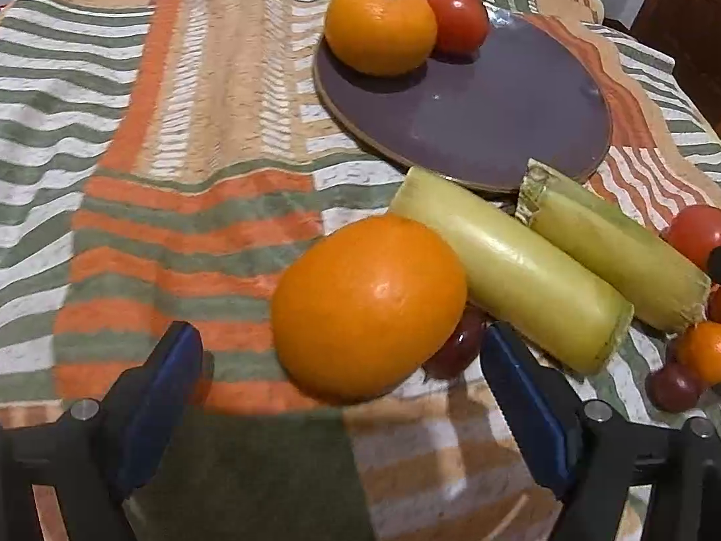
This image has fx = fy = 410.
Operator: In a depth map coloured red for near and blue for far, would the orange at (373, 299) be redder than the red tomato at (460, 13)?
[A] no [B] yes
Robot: B
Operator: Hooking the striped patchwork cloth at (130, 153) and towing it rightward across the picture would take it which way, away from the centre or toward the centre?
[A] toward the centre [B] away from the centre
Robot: A
